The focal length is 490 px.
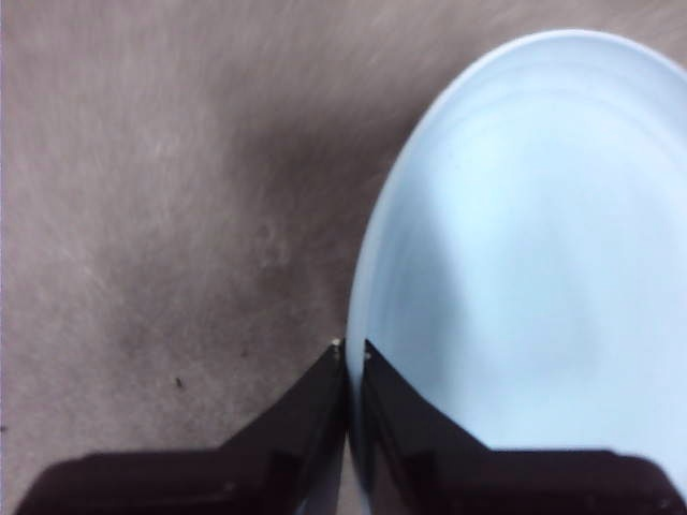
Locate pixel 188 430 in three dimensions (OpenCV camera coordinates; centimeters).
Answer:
(-6.8, 7.2, 20.4)

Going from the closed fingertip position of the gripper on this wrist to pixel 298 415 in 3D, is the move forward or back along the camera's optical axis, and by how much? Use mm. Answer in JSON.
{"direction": "back", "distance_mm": 43}

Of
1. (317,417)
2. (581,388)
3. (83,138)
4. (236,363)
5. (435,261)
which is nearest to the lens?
(317,417)

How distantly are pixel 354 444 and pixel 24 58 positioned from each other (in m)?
0.257

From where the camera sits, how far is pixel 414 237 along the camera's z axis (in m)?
0.159

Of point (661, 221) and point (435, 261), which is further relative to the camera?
point (661, 221)

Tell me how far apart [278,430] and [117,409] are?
0.152 meters

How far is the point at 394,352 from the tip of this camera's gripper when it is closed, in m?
0.028

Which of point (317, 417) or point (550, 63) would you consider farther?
point (550, 63)

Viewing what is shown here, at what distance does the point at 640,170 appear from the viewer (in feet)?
0.651

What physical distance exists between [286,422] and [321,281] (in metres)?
0.130

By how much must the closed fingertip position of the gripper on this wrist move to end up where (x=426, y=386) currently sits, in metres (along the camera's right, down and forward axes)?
(0.025, 0.016, 0.030)

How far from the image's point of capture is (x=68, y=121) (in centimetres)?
23.8

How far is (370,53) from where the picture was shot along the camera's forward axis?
244mm

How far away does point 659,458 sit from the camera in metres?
0.188

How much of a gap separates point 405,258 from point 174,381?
0.118m

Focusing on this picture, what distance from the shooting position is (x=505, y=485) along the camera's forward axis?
0.173 ft

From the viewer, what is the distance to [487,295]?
0.174 meters

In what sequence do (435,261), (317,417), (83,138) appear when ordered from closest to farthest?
1. (317,417)
2. (435,261)
3. (83,138)

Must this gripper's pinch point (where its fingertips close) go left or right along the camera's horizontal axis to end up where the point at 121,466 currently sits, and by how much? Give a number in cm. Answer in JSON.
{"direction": "left", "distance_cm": 2.6}

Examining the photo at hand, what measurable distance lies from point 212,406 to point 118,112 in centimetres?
14.8

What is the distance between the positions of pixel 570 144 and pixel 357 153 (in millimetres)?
92

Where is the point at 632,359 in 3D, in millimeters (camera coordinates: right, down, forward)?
(112, 41, 196)

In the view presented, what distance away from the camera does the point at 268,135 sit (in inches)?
9.23

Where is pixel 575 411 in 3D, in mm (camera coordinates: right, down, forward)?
(85, 58, 185)

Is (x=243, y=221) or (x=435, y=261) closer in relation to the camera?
(x=435, y=261)

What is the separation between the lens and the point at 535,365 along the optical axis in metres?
0.182
